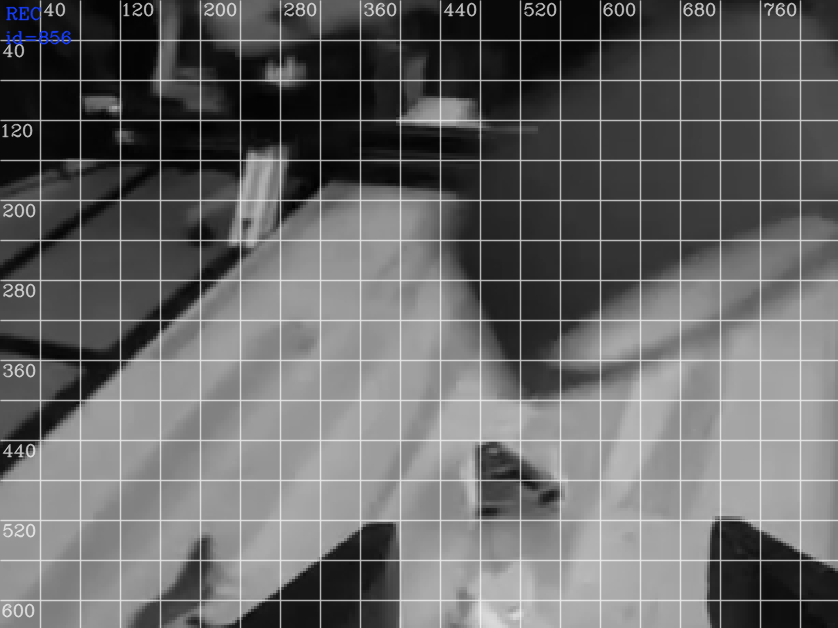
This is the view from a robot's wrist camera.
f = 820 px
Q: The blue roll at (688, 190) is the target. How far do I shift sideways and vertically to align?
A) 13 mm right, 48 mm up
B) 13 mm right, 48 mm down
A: A
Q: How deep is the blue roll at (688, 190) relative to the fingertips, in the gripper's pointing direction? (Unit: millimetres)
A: 6 mm
